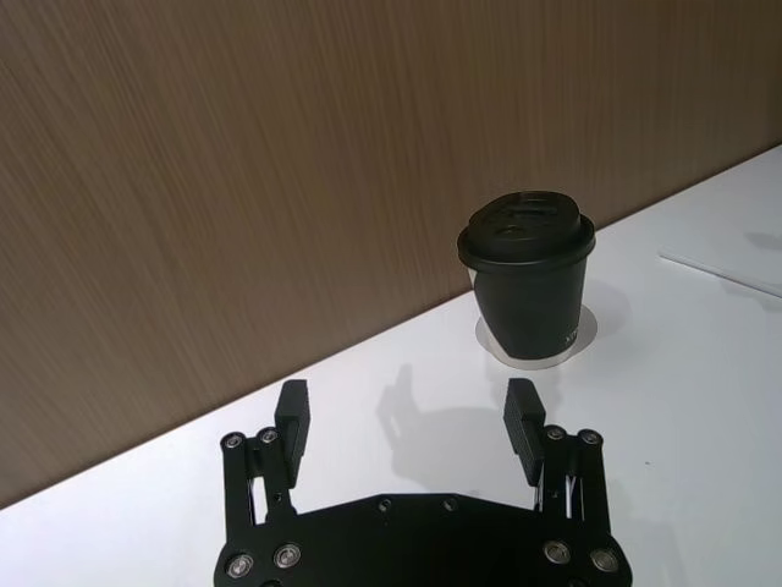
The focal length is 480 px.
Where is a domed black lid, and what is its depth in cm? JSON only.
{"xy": [528, 229], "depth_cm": 29.8}
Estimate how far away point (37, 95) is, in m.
0.27
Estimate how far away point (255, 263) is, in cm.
36.0
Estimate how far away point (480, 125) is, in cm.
40.3
